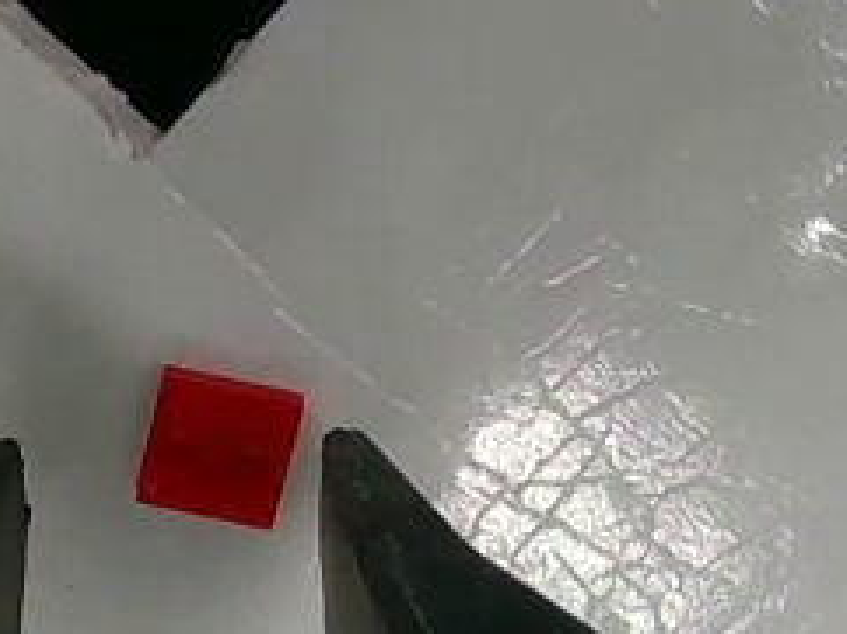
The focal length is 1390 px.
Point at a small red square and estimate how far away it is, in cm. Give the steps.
Location: (225, 436)
Opposite edges: (151, 433), (288, 462)
Apparent size = √((288 − 151)² + (462 − 433)²) = 140 px
Actual size ≈ 1.6 cm
Depth = focal length × actual size ÷ apparent size = 1390 × 1.6 ÷ 140 = 15.9 cm
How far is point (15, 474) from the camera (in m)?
0.137
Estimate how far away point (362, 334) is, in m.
0.154
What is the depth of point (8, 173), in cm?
15.0
